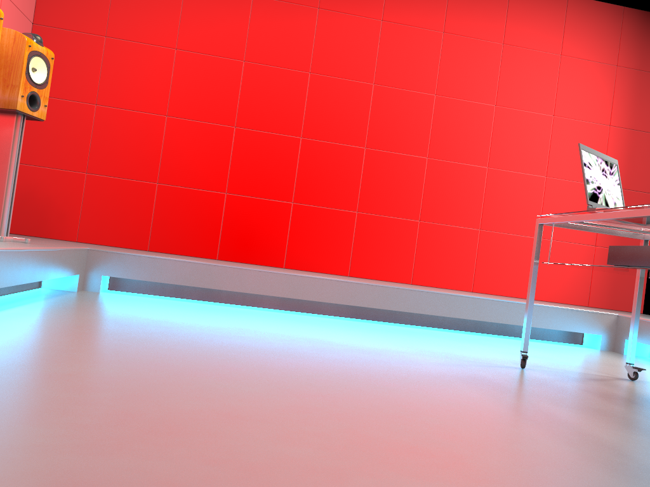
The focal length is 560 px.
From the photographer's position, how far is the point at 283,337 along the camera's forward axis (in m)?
2.50

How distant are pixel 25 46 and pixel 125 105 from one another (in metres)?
1.35

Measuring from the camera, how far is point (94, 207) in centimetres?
405

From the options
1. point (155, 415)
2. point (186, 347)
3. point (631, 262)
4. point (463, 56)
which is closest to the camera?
point (155, 415)

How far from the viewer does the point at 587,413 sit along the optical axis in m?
1.77

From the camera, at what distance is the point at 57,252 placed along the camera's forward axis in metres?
2.75

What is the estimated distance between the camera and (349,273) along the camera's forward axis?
14.1ft

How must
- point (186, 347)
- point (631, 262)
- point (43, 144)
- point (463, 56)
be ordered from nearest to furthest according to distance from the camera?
point (186, 347)
point (631, 262)
point (43, 144)
point (463, 56)

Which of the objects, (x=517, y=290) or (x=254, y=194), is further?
(x=517, y=290)

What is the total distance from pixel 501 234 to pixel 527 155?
2.20 feet

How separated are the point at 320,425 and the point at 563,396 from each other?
113cm

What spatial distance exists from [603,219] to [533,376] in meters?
0.71

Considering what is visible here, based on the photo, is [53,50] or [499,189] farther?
[499,189]

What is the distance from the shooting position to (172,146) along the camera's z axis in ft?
13.5

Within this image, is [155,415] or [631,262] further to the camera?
[631,262]

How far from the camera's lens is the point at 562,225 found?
8.34 ft

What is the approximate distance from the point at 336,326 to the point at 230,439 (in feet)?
6.81

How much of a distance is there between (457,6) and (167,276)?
3071 millimetres

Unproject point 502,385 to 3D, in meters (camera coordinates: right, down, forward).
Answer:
(0.65, 0.52, 2.05)

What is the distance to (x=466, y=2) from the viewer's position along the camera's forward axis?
4453 millimetres

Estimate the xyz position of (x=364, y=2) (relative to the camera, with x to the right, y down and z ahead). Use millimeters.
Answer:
(301, -1860, 4335)

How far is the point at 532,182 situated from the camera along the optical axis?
14.8ft

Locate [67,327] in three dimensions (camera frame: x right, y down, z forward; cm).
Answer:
(-94, 31, 206)
